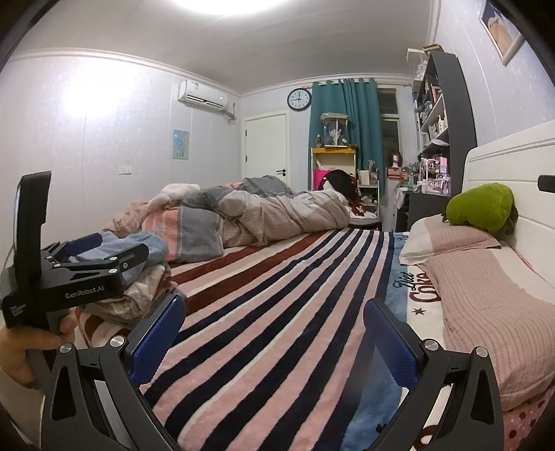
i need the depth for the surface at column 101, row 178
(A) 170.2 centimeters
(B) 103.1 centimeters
A
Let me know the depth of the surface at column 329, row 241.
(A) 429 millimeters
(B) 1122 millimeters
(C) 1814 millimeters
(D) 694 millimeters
B
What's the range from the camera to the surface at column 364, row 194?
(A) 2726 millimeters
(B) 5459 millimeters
A
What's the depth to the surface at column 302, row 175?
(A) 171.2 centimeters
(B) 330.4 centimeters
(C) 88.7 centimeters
B
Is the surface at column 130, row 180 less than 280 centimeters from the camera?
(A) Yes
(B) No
A
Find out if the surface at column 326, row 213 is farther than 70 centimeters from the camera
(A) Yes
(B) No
A
